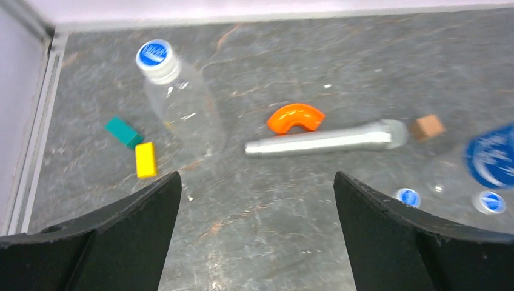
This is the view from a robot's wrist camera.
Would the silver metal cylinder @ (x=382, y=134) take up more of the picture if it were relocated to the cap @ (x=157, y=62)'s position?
yes
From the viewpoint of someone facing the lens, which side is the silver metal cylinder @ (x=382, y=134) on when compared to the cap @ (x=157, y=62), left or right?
left
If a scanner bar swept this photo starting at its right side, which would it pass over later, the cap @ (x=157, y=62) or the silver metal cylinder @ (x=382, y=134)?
the cap
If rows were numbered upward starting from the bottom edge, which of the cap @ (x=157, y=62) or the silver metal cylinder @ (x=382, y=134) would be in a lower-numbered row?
the silver metal cylinder
